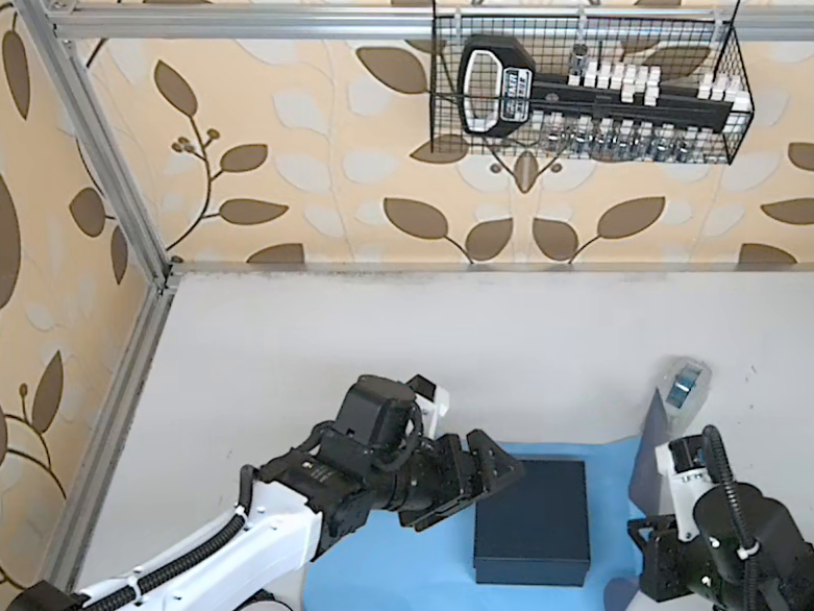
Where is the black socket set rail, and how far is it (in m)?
(634, 104), 0.830 m
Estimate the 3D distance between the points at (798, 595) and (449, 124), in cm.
63.3
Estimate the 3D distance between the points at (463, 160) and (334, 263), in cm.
29.9
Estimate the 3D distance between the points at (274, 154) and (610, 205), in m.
0.504
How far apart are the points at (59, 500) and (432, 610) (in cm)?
53.0
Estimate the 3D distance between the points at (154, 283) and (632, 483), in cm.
87.1
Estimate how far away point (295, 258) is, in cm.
126.1
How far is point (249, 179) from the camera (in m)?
1.131
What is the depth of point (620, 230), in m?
1.212
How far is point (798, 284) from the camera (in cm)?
121.9
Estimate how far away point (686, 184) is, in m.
1.134
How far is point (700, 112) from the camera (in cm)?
83.8
